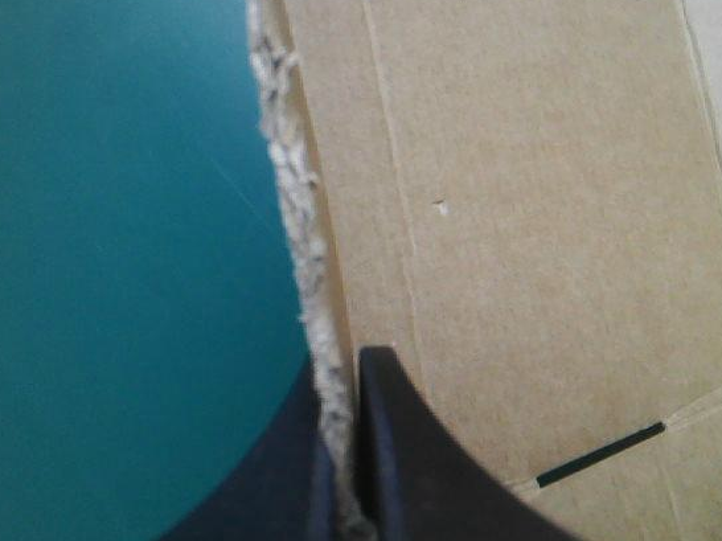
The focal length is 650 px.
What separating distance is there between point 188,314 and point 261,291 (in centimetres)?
3.9

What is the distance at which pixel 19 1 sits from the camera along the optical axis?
0.326 meters

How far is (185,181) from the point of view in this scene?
0.316 metres

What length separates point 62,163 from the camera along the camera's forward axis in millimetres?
328

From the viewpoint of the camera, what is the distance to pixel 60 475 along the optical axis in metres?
0.335

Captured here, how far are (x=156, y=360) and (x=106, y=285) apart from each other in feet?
0.151

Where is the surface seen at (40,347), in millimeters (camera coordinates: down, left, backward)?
(39, 163, -335)

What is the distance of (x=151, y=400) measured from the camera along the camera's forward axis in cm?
32.4

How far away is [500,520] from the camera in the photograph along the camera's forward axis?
0.225ft

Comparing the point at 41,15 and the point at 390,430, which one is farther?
the point at 41,15

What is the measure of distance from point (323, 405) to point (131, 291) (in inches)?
10.00

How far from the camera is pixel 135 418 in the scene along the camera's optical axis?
325 millimetres

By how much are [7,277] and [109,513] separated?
5.11 inches

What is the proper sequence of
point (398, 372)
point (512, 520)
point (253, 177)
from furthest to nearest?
1. point (253, 177)
2. point (398, 372)
3. point (512, 520)

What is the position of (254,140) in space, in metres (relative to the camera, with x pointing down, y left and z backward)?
(-0.062, 0.051, -0.308)

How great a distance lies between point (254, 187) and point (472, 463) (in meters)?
0.245

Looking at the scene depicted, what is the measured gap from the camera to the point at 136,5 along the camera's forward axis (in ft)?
1.032

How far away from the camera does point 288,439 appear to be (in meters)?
0.087

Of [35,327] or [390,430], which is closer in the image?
[390,430]

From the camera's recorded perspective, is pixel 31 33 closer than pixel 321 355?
No

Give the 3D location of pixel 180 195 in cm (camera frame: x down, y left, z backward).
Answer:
(-3.7, 8.8, -31.7)

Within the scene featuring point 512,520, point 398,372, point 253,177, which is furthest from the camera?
point 253,177

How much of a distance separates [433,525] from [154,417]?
0.281m
